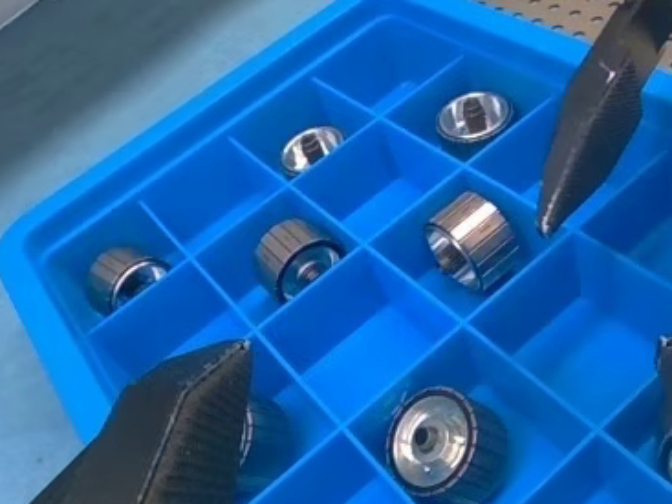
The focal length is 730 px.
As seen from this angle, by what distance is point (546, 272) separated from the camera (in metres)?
0.24

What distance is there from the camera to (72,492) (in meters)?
0.07

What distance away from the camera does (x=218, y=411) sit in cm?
8.8

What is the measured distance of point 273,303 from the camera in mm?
305

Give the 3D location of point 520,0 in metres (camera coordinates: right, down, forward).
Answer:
(0.109, -0.146, 0.423)

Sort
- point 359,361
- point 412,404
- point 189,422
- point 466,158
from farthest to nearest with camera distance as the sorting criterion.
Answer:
point 466,158 → point 359,361 → point 412,404 → point 189,422

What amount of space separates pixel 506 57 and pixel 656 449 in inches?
6.82

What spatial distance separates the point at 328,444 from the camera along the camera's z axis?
0.22 meters

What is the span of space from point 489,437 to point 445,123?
15.4 centimetres

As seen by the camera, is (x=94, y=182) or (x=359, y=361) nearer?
(x=359, y=361)

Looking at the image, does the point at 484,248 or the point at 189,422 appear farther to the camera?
the point at 484,248

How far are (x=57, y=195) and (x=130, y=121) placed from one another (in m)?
0.16

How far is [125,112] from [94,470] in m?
0.45

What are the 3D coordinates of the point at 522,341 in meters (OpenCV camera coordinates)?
(0.067, 0.033, 0.253)

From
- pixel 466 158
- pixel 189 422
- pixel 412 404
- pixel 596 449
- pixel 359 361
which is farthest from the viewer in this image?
pixel 466 158

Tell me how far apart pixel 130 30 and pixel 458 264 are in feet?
1.29

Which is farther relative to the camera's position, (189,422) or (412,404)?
(412,404)

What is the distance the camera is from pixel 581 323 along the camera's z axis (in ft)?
0.82

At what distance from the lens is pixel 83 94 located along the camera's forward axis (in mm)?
521

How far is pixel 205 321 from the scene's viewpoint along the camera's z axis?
0.31 meters

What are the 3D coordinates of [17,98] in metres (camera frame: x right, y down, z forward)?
(-0.235, -0.113, 0.552)

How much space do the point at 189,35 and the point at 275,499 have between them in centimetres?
39.1

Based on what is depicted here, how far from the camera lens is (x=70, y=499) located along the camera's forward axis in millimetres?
67
